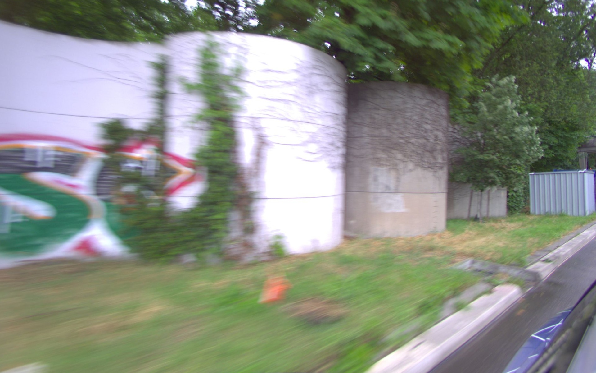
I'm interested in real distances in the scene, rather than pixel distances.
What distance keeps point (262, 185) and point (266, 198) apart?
268 mm

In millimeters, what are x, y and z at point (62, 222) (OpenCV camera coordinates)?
(-4577, 746, 6103)

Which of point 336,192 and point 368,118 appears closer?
point 336,192

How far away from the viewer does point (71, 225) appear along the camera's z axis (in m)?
6.17

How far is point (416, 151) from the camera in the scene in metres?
8.75

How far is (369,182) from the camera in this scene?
869 centimetres

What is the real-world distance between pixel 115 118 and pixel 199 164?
7.41 feet

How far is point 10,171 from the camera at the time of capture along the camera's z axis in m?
5.64

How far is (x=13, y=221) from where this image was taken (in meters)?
5.67

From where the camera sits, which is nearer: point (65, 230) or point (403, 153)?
point (65, 230)

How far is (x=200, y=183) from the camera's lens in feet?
19.6

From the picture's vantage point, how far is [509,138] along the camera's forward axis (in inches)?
427

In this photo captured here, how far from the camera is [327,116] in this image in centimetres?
681

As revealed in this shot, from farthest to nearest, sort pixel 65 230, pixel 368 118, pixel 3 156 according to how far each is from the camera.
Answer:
pixel 368 118
pixel 65 230
pixel 3 156

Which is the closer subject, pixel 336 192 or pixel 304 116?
pixel 304 116

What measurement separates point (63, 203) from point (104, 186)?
77cm

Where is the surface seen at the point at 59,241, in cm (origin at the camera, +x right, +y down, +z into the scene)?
(-462, 110, 607)

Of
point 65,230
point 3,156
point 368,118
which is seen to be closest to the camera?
point 3,156

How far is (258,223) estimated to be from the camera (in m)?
5.98

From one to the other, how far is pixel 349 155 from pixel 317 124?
2.59m

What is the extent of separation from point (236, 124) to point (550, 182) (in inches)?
631

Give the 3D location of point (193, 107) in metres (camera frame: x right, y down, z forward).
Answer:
(-1.93, -1.40, 5.91)

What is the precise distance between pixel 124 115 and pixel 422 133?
7.58 meters
